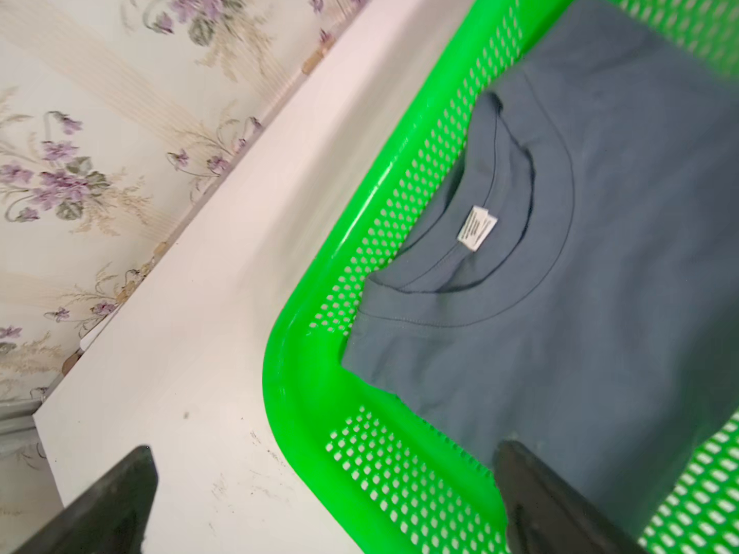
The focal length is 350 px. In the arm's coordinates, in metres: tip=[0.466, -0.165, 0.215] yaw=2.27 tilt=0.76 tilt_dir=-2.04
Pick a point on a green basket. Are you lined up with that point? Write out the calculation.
Green basket: at (412, 497)
Going straight down, the gripper lands at: (413, 387)
Gap right in the picture ≈ 0.000 m
Gap up in the picture ≈ -0.057 m
Picture right, in the arm's axes = (cos(yaw), sin(yaw)) = (cos(2.27), sin(2.27)) = (-0.644, 0.765)
Picture up, in the arm's axes = (-sin(yaw), cos(yaw)) = (-0.765, -0.644)
Move = gap right × picture right + gap up × picture up = 0.000 × (-0.644, 0.765) + (-0.057) × (-0.765, -0.644) = (0.044, 0.037) m
New position = tip + move = (0.466, -0.165) + (0.044, 0.037) = (0.510, -0.128) m
Length of the move = √(0.044² + 0.037²) = 0.057 m
Lined up (within 0.02 m)? 0.057 ≥ 0.02, so no
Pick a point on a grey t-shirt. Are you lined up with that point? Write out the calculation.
Grey t-shirt: at (590, 339)
Going straight down, the gripper lands at: (413, 387)
Gap right in the picture ≈ 0.116 m
Gap up in the picture ≈ 0.033 m
Picture right, in the arm's axes = (cos(yaw), sin(yaw)) = (cos(2.27), sin(2.27)) = (-0.644, 0.765)
Picture up, in the arm's axes = (-sin(yaw), cos(yaw)) = (-0.765, -0.644)
Move = gap right × picture right + gap up × picture up = 0.116 × (-0.644, 0.765) + 0.033 × (-0.765, -0.644) = (-0.100, 0.067) m
New position = tip + move = (0.466, -0.165) + (-0.100, 0.067) = (0.366, -0.098) m
Length of the move = √((-0.100)² + 0.067²) = 0.120 m
Lined up (within 0.02 m)? 0.120 ≥ 0.02, so no
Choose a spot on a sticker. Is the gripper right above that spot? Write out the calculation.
Sticker: at (477, 227)
Going straight down, the gripper lands at: (413, 387)
Gap right in the picture ≈ 0.053 m
Gap up in the picture ≈ 0.106 m
Picture right, in the arm's axes = (cos(yaw), sin(yaw)) = (cos(2.27), sin(2.27)) = (-0.644, 0.765)
Picture up, in the arm's axes = (-sin(yaw), cos(yaw)) = (-0.765, -0.644)
Move = gap right × picture right + gap up × picture up = 0.053 × (-0.644, 0.765) + 0.106 × (-0.765, -0.644) = (-0.115, -0.028) m
New position = tip + move = (0.466, -0.165) + (-0.115, -0.028) = (0.351, -0.193) m
Length of the move = √((-0.115)² + (-0.028)²) = 0.118 m
Lined up (within 0.02 m)? 0.118 ≥ 0.02, so no
